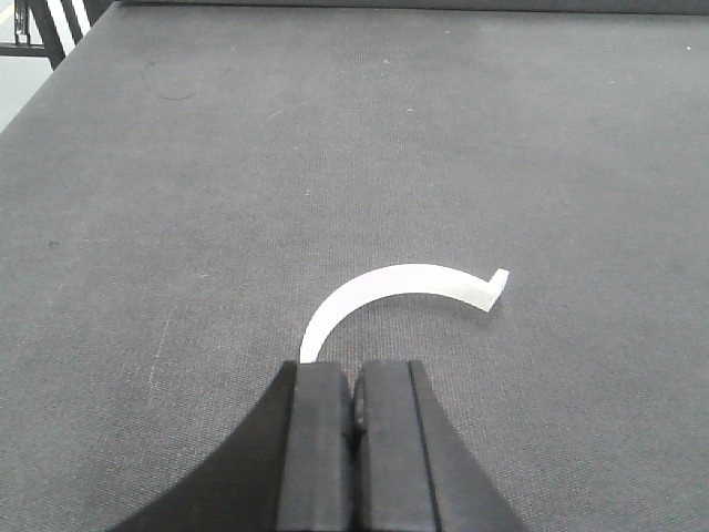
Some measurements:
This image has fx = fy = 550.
The surface at (399, 270) sits deeper in the scene than the surface at (651, 487), by 0.090 metres.
As the crow flies, the surface at (651, 487) to the surface at (80, 331) is 0.365 metres.
The distance from the camera to the surface at (473, 109) is 0.606 metres.
In this image, the depth of the surface at (80, 331) is roughly 0.380 metres.
The distance between the lens and the surface at (567, 52) is 0.711 metres.
